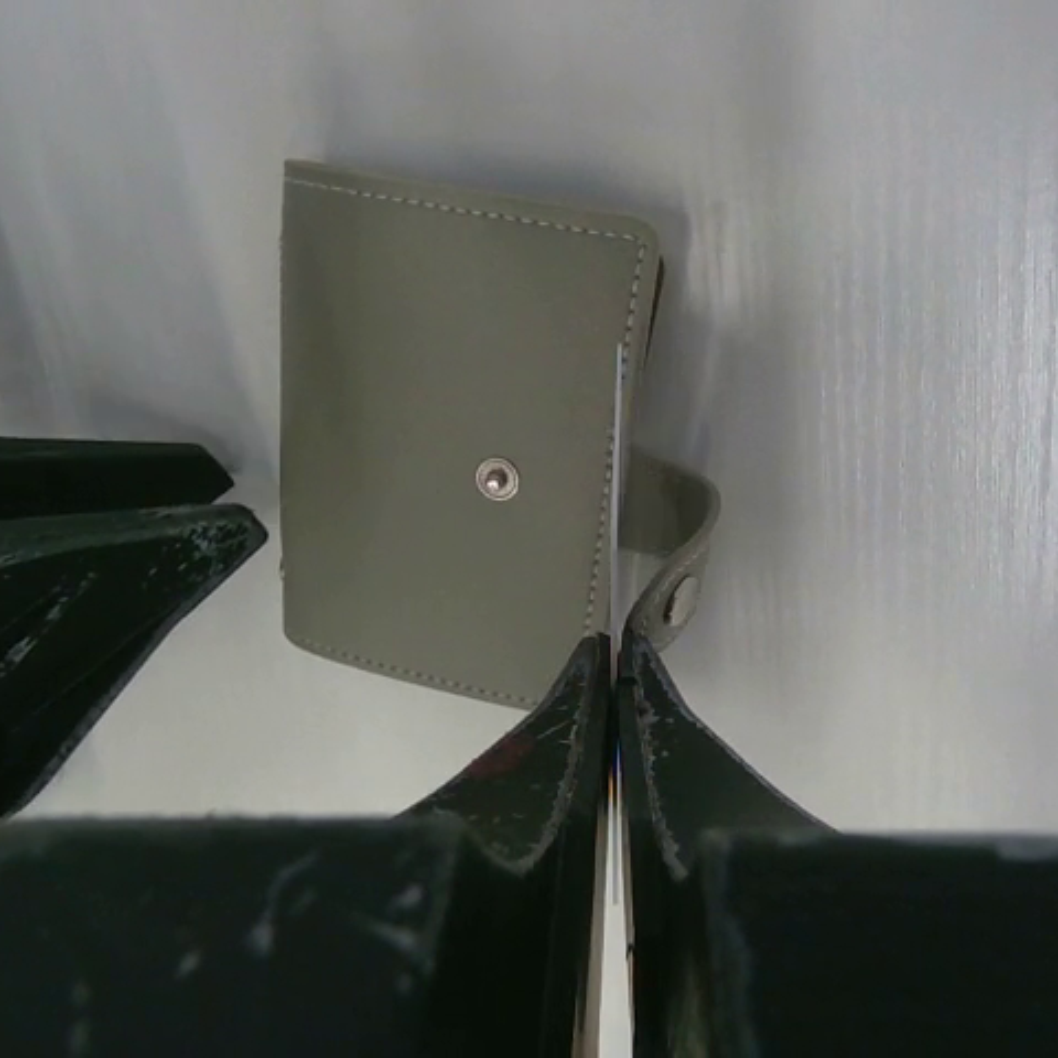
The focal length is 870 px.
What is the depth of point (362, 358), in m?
0.169
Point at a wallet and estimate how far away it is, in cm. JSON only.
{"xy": [466, 329], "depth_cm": 16.1}
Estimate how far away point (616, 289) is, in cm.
15.3
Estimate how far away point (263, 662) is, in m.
0.225
